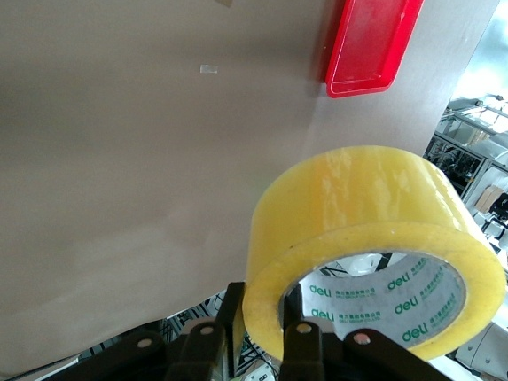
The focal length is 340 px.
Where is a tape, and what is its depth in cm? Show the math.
Pixel: (359, 199)
Endpoints: (249, 252), (494, 253)
Apparent size = √((494 − 249)² + (253 − 252)²) = 245 px
Real size ≈ 9.1 cm
Depth = focal length × real size ÷ apparent size = 340 × 9.1 ÷ 245 = 12.6 cm
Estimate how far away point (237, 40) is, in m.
0.57
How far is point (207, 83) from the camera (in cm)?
58.2
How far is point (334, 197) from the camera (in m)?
0.12
